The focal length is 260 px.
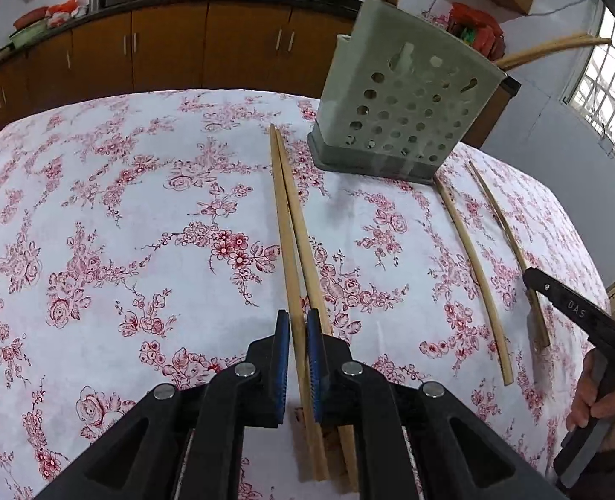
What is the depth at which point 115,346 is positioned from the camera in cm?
9.8

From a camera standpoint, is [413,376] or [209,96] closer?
[413,376]

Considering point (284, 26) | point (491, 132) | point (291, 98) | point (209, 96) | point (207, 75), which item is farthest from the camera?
point (491, 132)

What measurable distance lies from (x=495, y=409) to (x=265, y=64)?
1.403 m

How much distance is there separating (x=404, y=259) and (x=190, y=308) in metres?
0.139

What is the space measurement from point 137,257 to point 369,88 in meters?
0.183

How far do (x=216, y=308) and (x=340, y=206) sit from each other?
113mm

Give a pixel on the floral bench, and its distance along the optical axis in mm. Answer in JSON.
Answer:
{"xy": [86, 231], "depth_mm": 126}

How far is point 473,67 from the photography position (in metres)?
0.131

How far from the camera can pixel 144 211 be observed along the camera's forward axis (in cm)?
14.6

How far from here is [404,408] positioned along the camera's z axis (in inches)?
2.65

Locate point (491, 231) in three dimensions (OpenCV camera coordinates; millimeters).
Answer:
(199, -21, 235)

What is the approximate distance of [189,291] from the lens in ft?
0.413

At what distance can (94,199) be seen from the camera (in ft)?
0.460

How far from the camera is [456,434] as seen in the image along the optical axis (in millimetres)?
52

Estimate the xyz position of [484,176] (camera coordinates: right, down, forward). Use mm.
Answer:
(264, -109, 317)

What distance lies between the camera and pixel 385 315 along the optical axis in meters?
0.146

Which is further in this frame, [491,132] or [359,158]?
[491,132]
